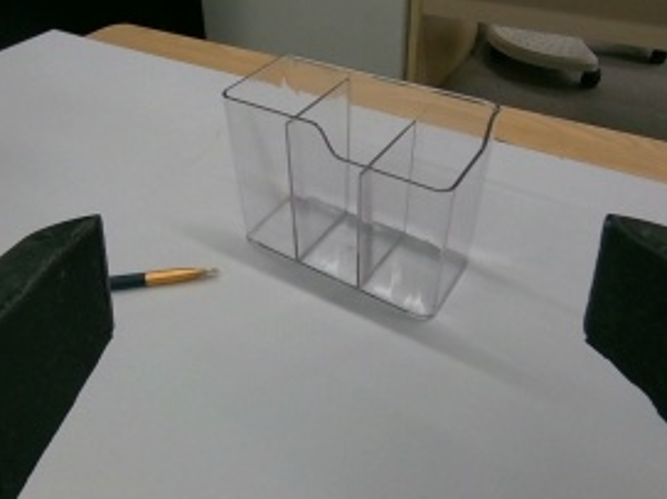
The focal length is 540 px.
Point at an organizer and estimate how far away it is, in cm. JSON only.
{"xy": [360, 148], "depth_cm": 30.6}
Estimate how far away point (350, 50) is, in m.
1.62
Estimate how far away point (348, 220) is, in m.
0.27
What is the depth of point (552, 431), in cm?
22.7
